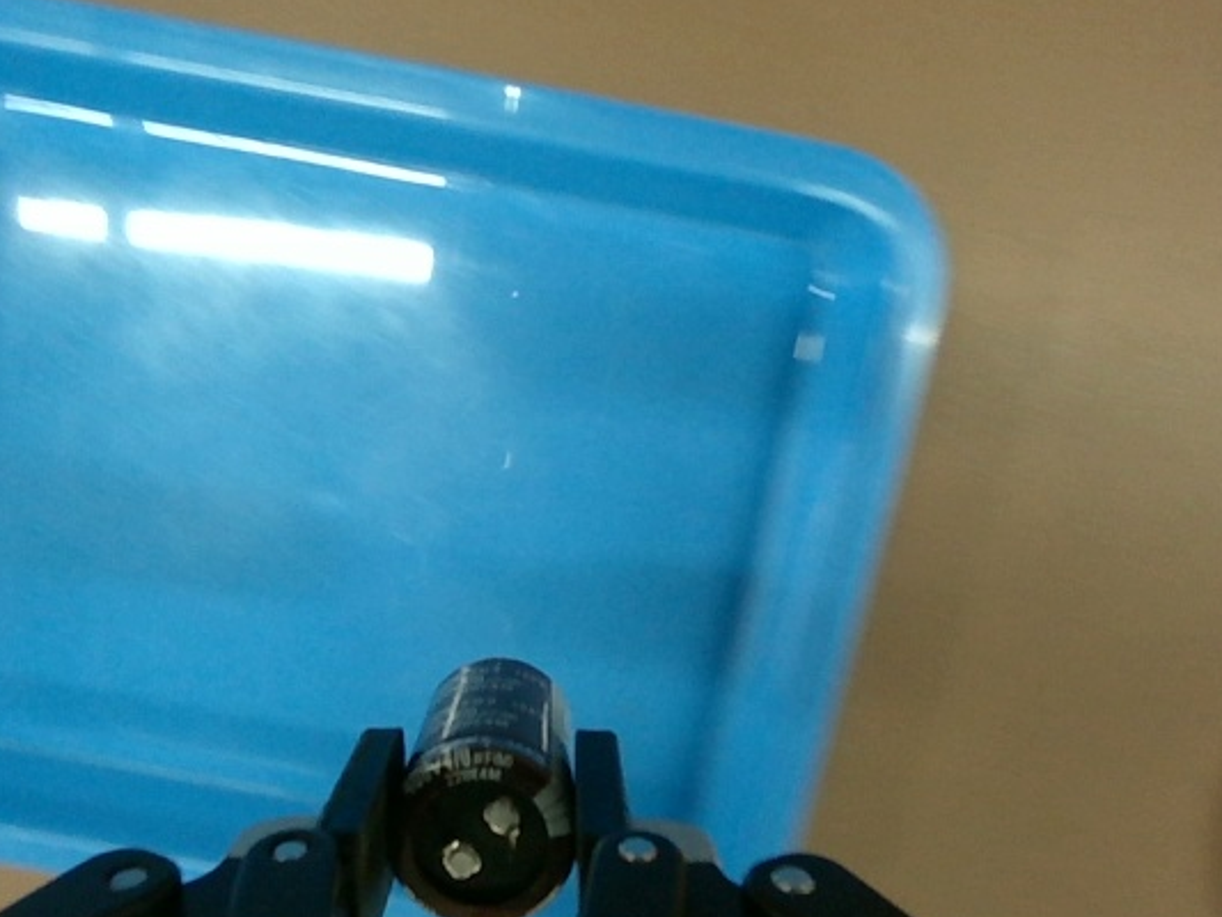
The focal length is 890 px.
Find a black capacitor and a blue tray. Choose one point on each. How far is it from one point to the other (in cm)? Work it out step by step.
Black capacitor: at (484, 787), depth ≈ 13.4 cm
Blue tray: at (260, 491), depth ≈ 29.0 cm
Difference across the image ≈ 9.3 cm
Depth difference = 29.0 - 13.4 = 15.6 cm
Distance = √(difference across the image² + depth difference²) = √(9.3² + 15.6²) = 18.2 cm
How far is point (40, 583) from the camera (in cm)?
29.7
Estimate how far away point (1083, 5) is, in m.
0.260
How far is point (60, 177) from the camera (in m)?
0.270
